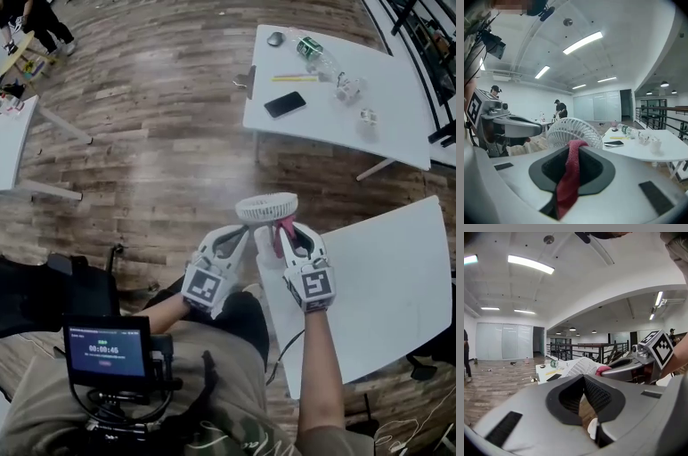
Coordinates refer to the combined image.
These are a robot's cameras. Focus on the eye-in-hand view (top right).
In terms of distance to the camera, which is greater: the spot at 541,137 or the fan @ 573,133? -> That's the spot at 541,137.
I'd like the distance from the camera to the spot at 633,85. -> I'd say 3326 mm.
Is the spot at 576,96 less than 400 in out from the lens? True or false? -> True
